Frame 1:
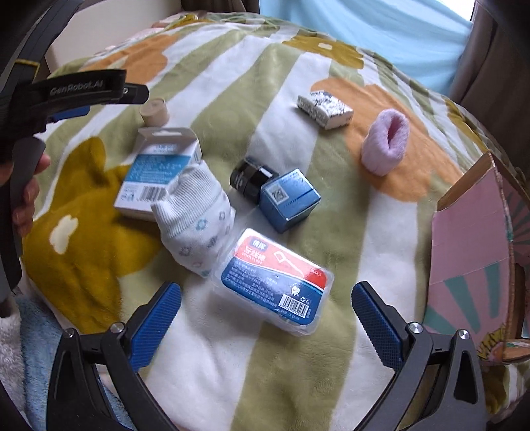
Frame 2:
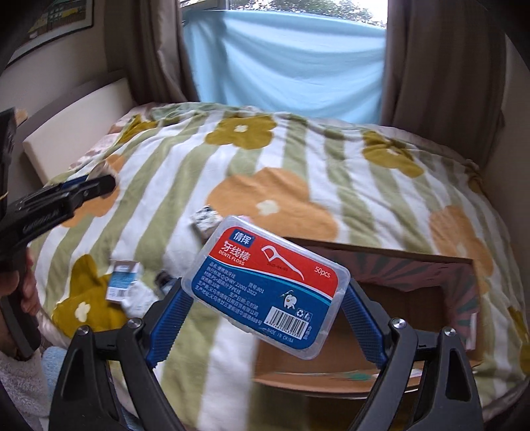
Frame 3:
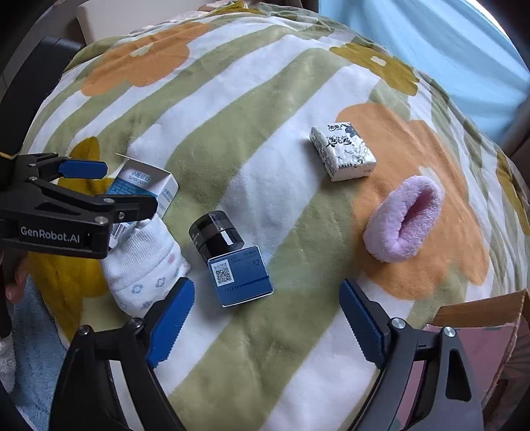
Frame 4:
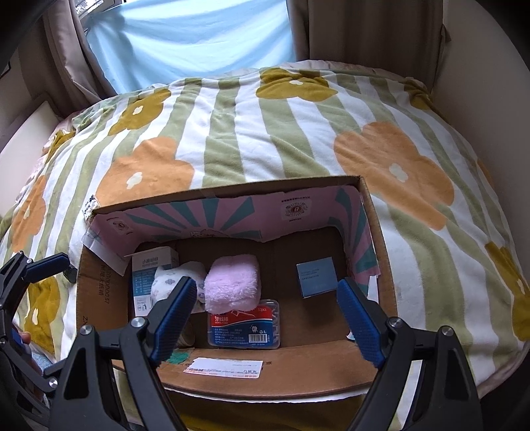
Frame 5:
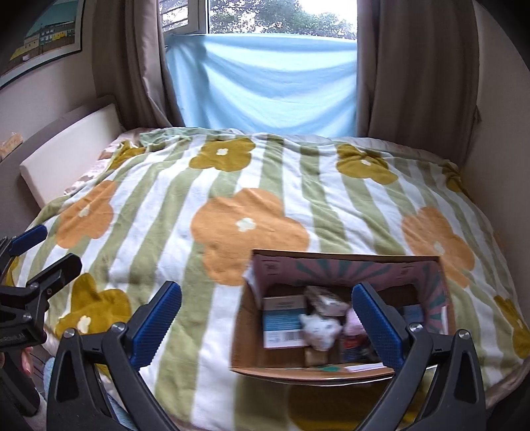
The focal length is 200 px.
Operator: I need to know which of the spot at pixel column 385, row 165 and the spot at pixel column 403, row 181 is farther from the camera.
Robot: the spot at pixel column 385, row 165
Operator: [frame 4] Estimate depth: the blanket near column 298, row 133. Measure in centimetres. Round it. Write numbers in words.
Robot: thirty-eight centimetres
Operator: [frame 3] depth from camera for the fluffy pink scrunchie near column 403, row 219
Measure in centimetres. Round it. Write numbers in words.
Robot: thirteen centimetres
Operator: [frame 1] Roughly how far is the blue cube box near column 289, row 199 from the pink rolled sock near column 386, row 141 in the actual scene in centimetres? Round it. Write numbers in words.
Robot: twelve centimetres
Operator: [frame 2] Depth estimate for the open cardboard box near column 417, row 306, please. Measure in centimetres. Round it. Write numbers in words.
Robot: twenty-five centimetres
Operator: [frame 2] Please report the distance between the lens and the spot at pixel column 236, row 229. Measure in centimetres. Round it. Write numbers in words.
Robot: eleven centimetres
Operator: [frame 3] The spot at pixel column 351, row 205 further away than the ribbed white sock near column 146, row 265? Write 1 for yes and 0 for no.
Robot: 1
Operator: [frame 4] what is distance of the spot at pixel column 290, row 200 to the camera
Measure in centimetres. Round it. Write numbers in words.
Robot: eighteen centimetres
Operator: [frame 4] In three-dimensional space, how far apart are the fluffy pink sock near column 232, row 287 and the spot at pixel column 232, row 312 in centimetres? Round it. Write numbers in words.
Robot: five centimetres
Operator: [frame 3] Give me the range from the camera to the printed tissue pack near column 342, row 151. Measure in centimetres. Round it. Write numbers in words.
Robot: seventeen centimetres
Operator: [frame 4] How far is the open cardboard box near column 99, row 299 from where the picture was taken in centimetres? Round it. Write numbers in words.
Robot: eighteen centimetres
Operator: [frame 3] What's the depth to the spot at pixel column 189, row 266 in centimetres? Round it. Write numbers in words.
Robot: sixteen centimetres
